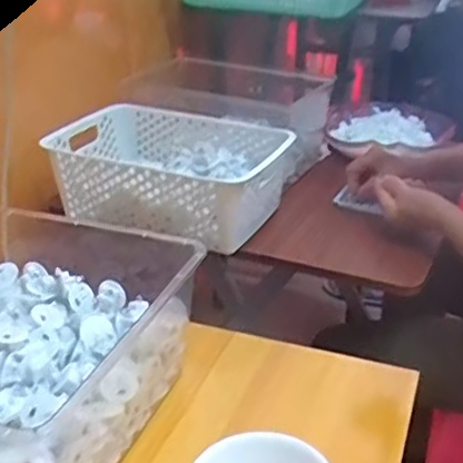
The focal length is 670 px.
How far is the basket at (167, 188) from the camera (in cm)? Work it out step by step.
Opposite edges: (38, 143), (284, 185)
Physical size ≈ 35.9 cm
Apparent size = sqrt((284 - 38)^2 + (185 - 143)^2) = 250 px
Depth = focal length * physical size / apparent size = 670 * 35.9 / 250 = 96.2 cm
